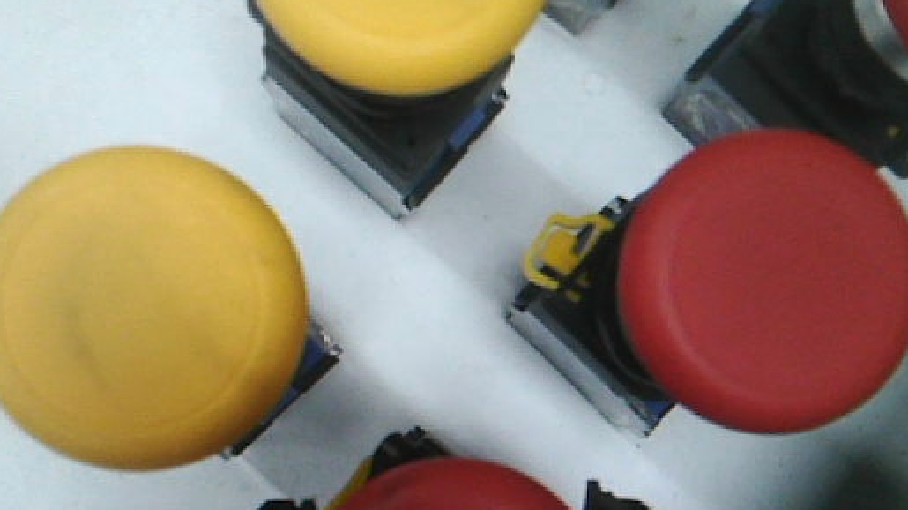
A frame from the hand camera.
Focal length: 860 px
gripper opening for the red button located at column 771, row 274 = 3.7 cm
